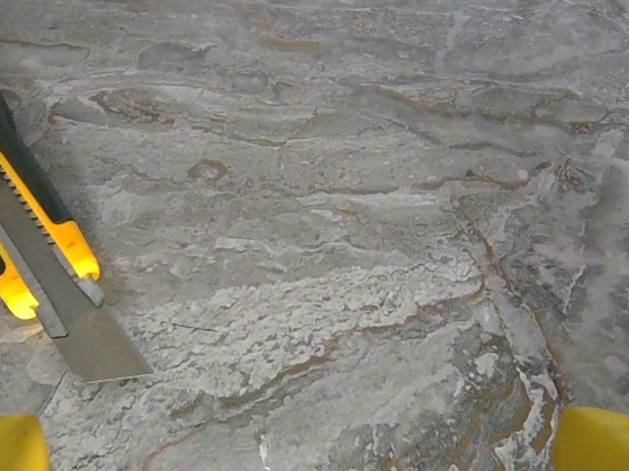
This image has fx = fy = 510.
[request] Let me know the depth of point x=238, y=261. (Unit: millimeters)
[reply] 173 millimeters
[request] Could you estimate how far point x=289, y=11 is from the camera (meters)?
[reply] 0.269 meters
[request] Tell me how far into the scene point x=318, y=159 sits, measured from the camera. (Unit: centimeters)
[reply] 20.5 centimeters
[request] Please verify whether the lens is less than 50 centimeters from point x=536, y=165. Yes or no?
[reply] yes
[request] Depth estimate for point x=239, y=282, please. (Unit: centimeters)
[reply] 16.9 centimeters
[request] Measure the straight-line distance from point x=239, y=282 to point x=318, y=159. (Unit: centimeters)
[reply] 6.4 centimeters
